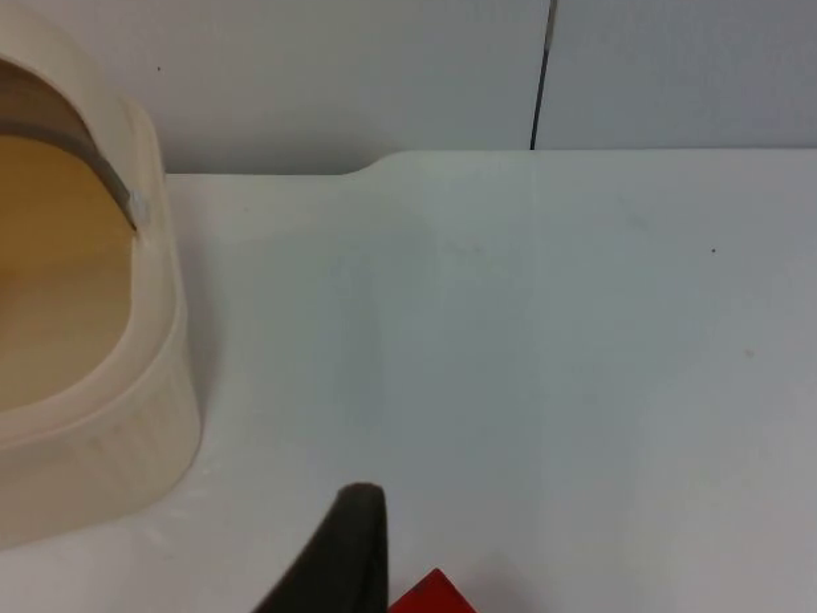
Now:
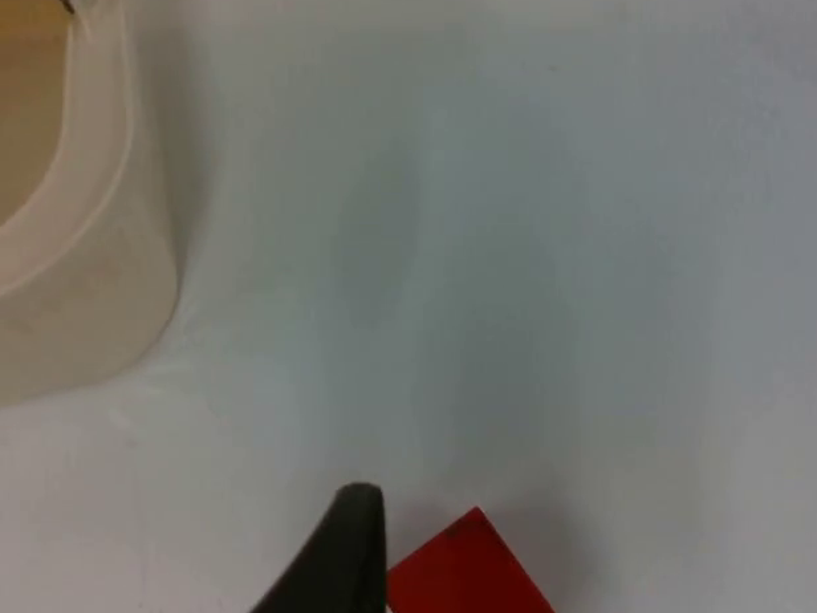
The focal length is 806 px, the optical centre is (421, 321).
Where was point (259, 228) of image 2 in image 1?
[262, 385]
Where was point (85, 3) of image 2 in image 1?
[143, 222]
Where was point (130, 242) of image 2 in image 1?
[172, 386]
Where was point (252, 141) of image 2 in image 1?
[255, 322]
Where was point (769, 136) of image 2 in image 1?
[649, 292]
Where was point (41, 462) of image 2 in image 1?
[92, 576]
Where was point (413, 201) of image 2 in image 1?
[380, 356]
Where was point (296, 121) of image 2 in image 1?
[288, 305]
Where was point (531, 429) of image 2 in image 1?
[483, 521]
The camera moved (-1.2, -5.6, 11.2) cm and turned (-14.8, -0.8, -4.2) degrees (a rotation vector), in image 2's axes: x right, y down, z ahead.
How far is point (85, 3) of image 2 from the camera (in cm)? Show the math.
Same point in image 1: (143, 222)
Lens distortion: small
With the camera's turn undone = (143, 222) rotated by (14.8, 0.8, 4.2) degrees = (153, -22)
Parallax in x = 153 - 85 = 68 px
Pixels from centre = 153 - 421 = -268 px
Depth = (focal length * move right - pixels from centre * move ahead) / parallax = (806 * (-1.2) - (-268) * 11.2) / 68 = (-967.2 - (-3001.6)) / 68 = 2034.4 / 68 = 29.9 cm
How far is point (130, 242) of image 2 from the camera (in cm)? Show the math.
Same point in image 1: (172, 386)
Lens distortion: small
With the camera's turn undone = (172, 386) rotated by (14.8, 0.8, 4.2) degrees = (184, 158)
Parallax in y = 158 - 242 = -84 px
Pixels from centre = 158 - 321 = -163 px
Depth = (focal length * move down - pixels from centre * move ahead) / parallax = (806 * (-5.6) - (-163) * 11.2) / (-84) = (-4513.6 - (-1825.6)) / (-84) = -2688 / (-84) = 32.0 cm
